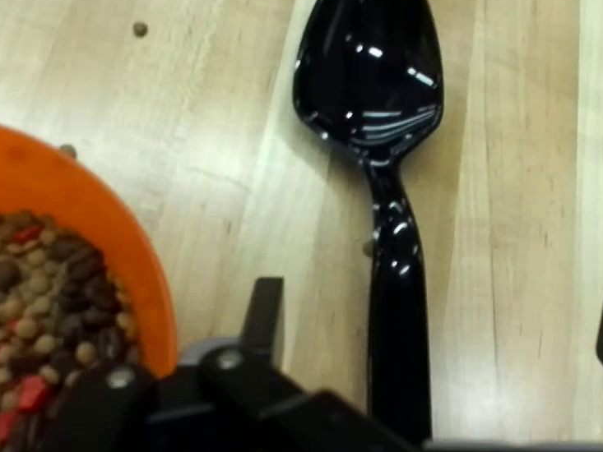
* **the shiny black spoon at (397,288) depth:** 21.0 centimeters
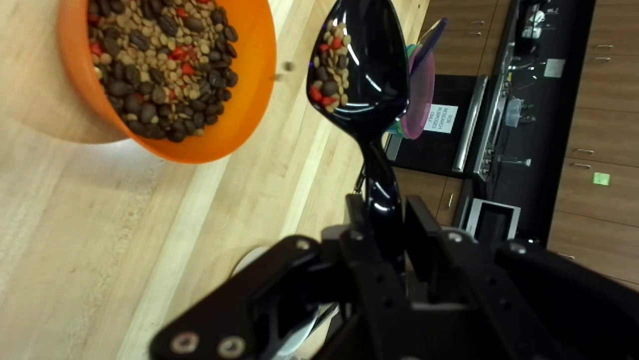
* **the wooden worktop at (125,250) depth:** 22.0 centimeters
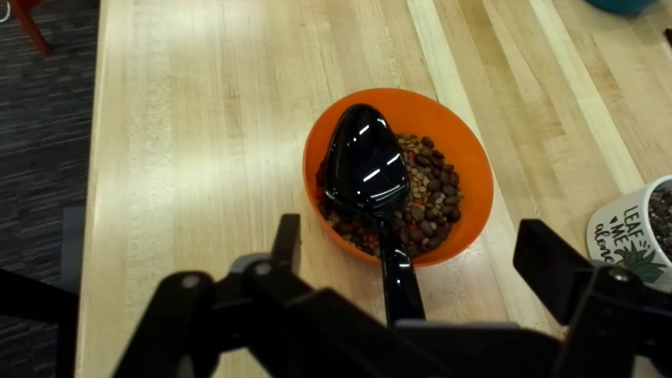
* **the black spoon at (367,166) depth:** 23.9 centimeters
